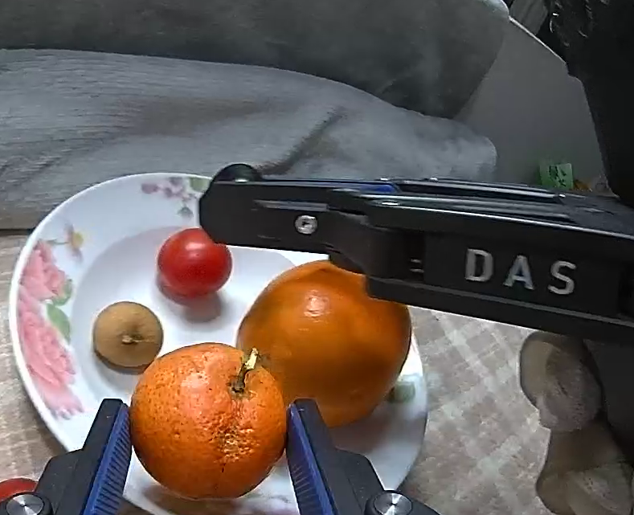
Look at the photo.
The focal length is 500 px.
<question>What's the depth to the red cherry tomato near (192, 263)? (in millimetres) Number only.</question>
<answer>206</answer>
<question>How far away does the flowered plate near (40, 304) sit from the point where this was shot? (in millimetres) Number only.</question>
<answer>154</answer>
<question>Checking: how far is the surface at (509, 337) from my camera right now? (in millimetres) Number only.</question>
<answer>349</answer>
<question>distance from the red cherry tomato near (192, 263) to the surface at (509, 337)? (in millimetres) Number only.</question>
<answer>251</answer>
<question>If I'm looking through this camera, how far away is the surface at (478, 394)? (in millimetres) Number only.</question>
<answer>284</answer>
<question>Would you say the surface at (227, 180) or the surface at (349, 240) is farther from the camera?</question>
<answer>surface at (227, 180)</answer>
